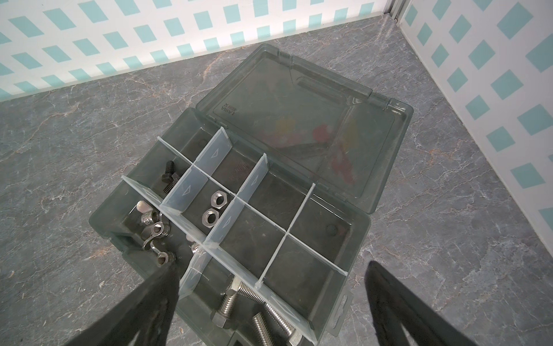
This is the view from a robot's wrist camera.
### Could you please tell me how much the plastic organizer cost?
Sorry, the photo can't show that.

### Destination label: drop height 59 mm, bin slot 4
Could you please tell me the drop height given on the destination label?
The drop height on the label is 59 mm.

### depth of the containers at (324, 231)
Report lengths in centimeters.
26.5 centimetres

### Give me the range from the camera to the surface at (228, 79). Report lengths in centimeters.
35.0 centimetres

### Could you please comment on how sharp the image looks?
The image is a little soft, but the main objects can still be made out.

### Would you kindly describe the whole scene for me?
An open, see-through plastic box with dividers sits on a grey, marble-patterned surface. Some of its compartments hold metal hardware such as nuts and bolts, while others look empty. White panels with pale teal squares stand behind it and to the right, and dark gripper fingers show at the bottom edge.

